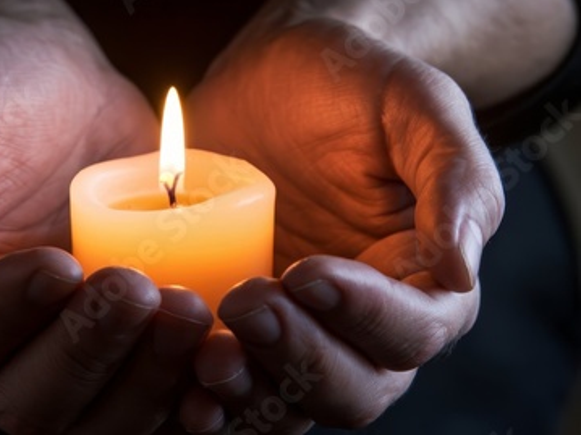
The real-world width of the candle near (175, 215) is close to 2 inches.
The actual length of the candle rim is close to 2 inches.
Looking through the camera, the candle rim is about 17 inches away.
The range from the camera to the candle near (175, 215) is 15 inches.
